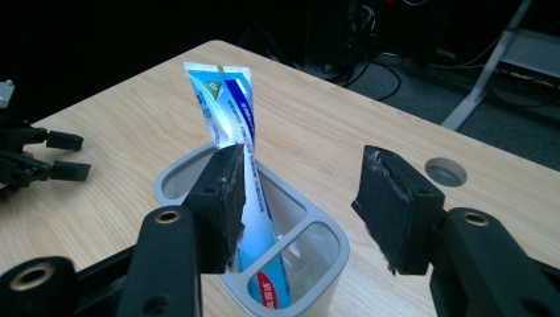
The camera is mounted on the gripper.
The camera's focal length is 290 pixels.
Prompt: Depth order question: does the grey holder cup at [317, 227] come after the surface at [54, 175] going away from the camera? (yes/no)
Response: No

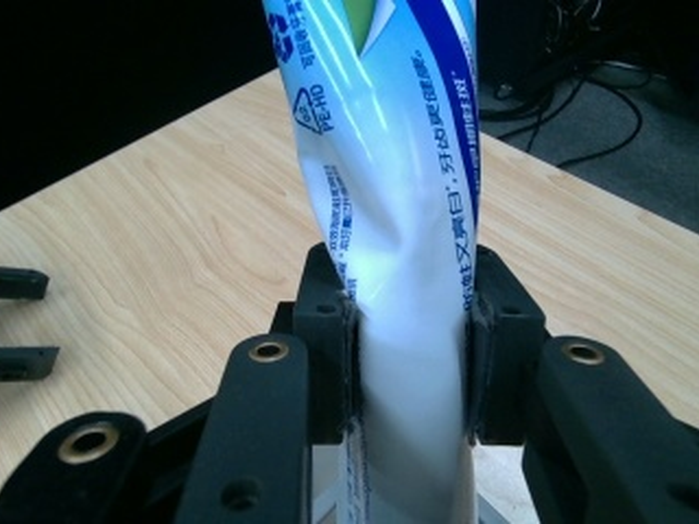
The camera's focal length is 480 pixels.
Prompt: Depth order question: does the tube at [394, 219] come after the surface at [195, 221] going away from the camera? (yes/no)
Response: No

